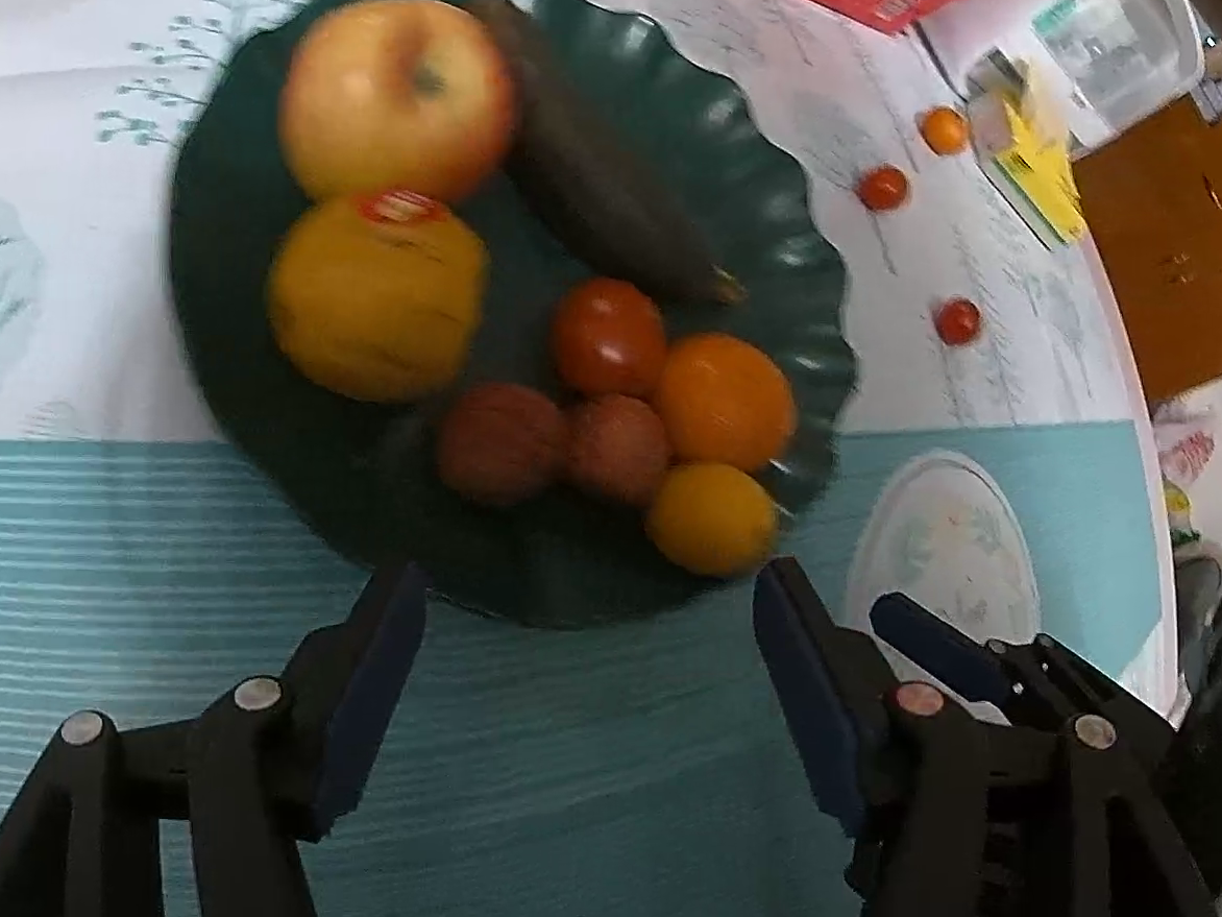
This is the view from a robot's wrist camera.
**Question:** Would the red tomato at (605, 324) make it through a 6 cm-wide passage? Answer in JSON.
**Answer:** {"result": true}

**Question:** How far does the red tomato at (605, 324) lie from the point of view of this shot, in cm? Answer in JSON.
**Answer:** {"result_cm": 17.7}

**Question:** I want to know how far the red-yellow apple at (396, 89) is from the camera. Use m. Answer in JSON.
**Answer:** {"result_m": 0.140}

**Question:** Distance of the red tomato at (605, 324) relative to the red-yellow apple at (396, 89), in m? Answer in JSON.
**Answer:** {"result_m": 0.085}

